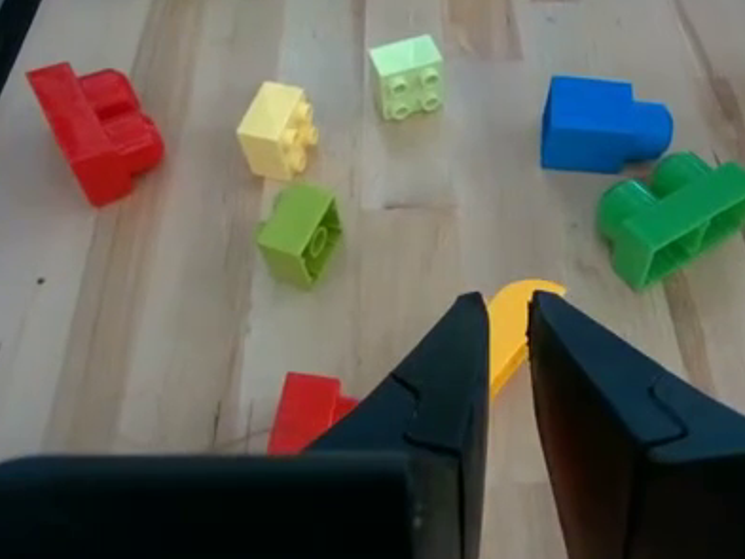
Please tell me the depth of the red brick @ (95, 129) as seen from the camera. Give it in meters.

0.266

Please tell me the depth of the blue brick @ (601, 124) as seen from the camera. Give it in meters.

0.277

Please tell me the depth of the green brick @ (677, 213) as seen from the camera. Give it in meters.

0.252

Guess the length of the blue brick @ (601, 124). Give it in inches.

2.4

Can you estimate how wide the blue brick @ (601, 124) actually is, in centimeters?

4.3

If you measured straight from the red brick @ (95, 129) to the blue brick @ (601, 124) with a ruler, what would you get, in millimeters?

221

